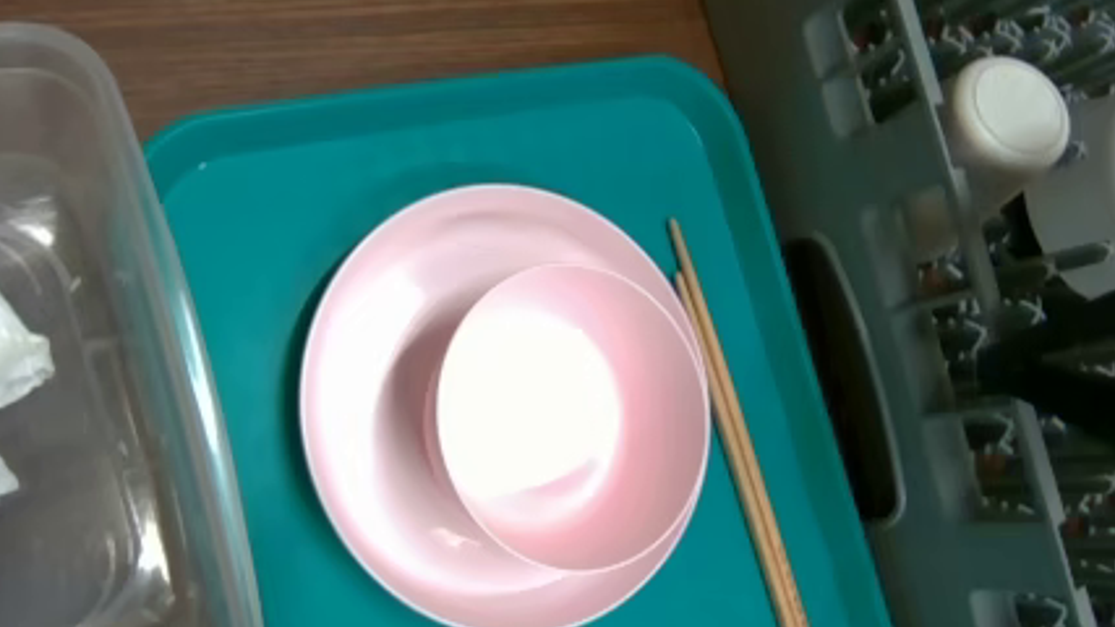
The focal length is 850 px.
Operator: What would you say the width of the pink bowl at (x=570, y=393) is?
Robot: 4.5 inches
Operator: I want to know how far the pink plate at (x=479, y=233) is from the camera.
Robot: 14.2 inches
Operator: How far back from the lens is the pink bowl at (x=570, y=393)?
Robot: 14.8 inches
